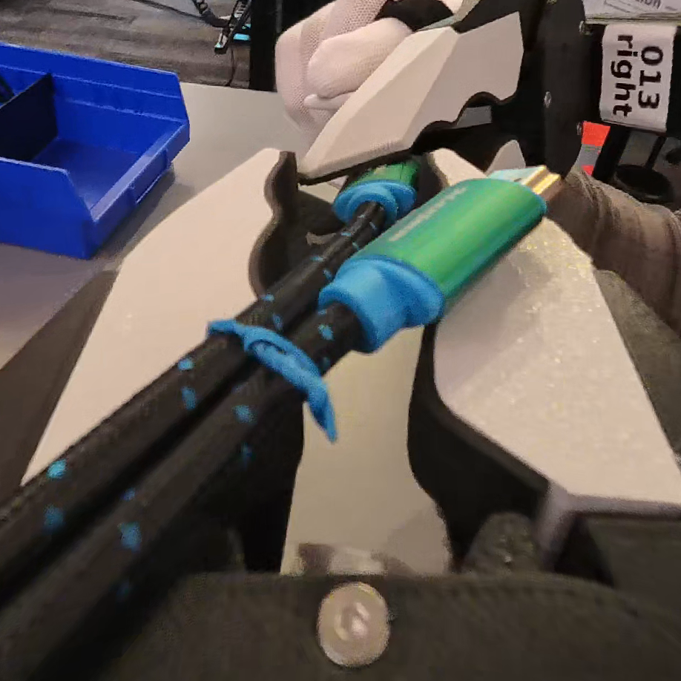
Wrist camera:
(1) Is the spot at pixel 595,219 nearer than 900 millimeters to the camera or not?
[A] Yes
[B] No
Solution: A
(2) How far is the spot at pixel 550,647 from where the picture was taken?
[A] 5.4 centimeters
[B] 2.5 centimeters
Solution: A
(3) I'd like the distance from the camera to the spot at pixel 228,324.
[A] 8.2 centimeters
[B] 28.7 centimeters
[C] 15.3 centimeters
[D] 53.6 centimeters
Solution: A
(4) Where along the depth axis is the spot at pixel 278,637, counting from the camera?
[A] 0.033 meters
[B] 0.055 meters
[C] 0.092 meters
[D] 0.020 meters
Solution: B
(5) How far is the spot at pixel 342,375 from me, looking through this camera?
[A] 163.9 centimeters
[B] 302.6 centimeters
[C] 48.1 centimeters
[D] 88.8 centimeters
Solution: C
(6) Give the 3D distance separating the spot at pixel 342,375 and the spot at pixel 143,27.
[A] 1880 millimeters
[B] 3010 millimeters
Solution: B
